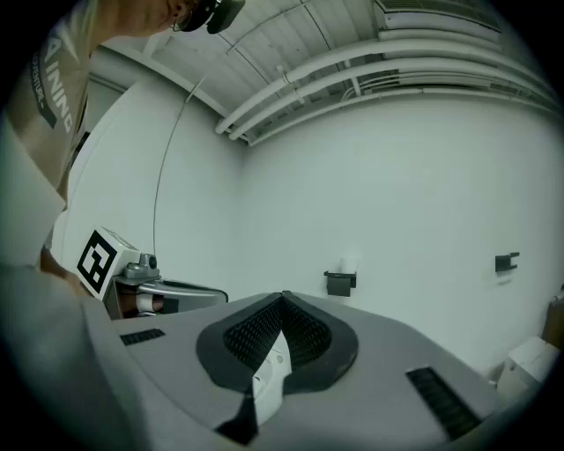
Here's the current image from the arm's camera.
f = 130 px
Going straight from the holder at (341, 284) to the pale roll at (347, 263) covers 11 centimetres.
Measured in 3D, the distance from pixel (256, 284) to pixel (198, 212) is 83 centimetres.
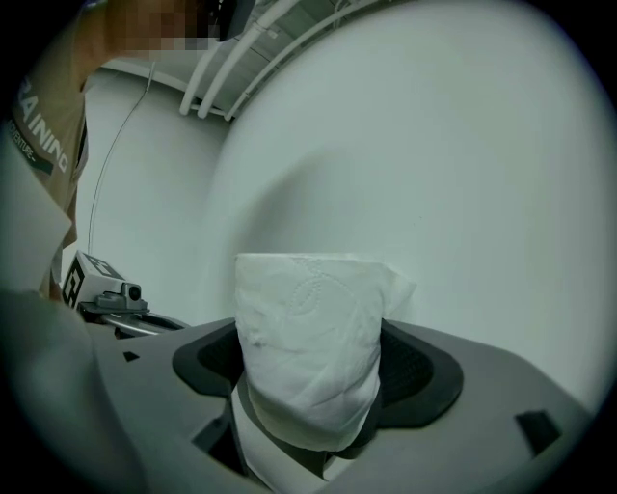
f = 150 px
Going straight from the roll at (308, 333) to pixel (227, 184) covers 70 centimetres.
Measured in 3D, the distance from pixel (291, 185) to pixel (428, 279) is 25 centimetres.
